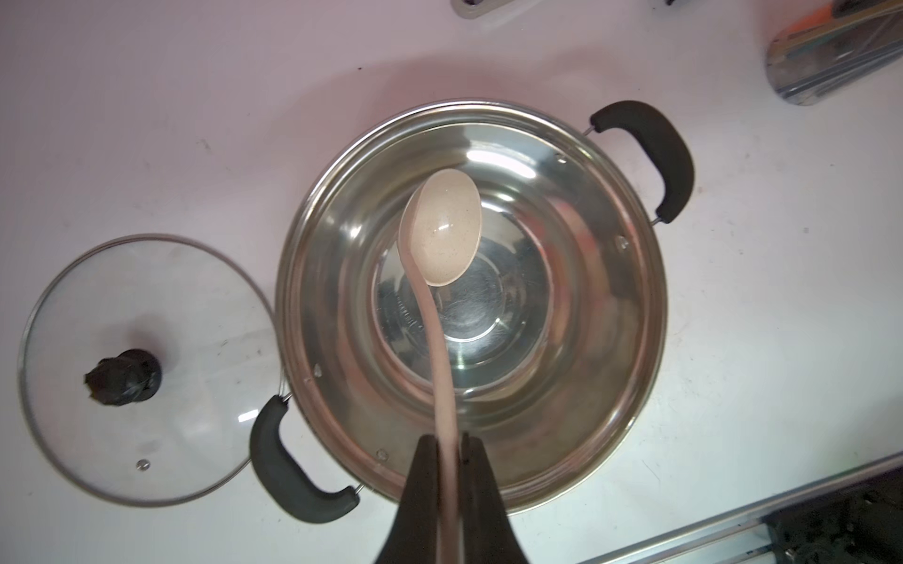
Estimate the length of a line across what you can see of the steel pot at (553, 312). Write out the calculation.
Physical span: about 26.8 cm
Edges: (278, 279), (666, 314)
Span in pixels = sqrt((666 - 278)^2 + (314 - 279)^2) = 390 px
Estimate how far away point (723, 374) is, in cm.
33.8
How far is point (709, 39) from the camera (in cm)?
33.9
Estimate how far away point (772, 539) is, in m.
0.339
